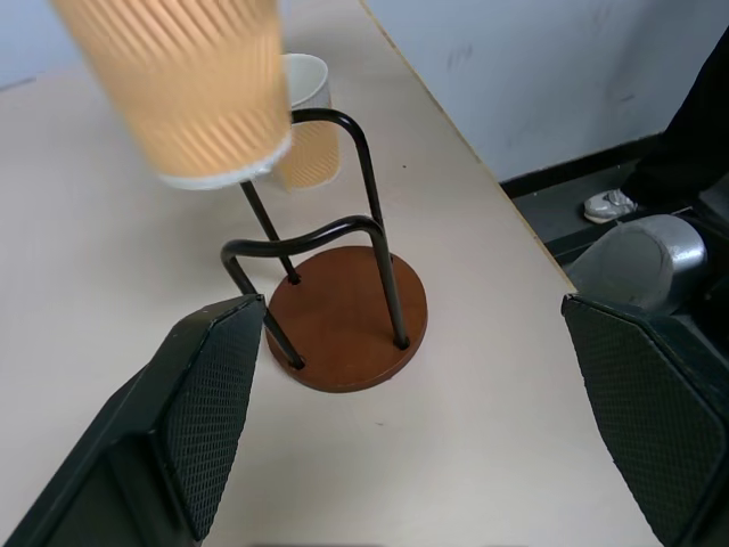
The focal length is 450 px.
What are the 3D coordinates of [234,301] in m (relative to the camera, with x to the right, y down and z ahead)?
(-0.028, 0.006, 0.097)

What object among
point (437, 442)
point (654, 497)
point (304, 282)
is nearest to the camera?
point (654, 497)

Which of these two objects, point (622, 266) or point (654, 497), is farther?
point (622, 266)

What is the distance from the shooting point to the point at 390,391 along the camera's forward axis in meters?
0.260

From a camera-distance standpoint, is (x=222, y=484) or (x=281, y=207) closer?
(x=222, y=484)

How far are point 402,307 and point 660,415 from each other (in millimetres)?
215

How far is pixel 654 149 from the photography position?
1.050 meters

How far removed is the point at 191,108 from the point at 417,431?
0.627ft

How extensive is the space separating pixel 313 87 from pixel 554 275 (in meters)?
0.215

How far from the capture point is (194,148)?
159 millimetres

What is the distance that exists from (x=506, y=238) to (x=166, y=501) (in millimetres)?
286

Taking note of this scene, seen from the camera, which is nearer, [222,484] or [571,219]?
[222,484]

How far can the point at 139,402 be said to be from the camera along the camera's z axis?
0.063 metres

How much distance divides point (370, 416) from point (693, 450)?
202mm

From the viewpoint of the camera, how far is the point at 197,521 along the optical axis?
0.068 meters

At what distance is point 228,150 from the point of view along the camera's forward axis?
162 mm

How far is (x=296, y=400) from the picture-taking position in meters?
0.264

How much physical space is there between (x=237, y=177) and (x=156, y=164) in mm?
31

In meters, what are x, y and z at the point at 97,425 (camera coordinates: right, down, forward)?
(-0.037, 0.021, 0.061)

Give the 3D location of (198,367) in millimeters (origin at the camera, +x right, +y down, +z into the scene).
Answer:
(-26, 15, 70)

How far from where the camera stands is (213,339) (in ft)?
0.251

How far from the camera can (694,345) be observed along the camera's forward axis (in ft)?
0.233

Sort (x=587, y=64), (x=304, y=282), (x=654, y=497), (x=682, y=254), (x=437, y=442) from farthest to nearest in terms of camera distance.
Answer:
(x=587, y=64) > (x=682, y=254) > (x=304, y=282) > (x=437, y=442) > (x=654, y=497)
